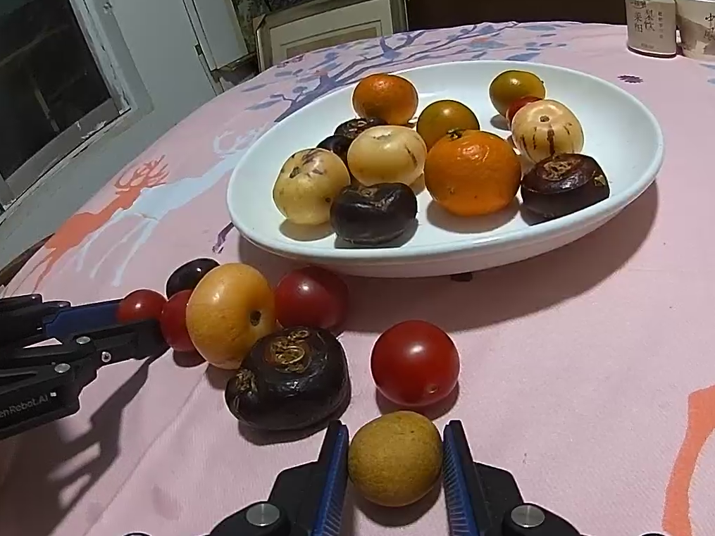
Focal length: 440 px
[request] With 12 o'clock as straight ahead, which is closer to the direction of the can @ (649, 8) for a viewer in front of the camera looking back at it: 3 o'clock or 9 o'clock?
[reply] 9 o'clock
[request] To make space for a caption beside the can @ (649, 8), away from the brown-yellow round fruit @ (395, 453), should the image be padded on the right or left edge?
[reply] right
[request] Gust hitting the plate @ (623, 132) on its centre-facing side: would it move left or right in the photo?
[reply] right
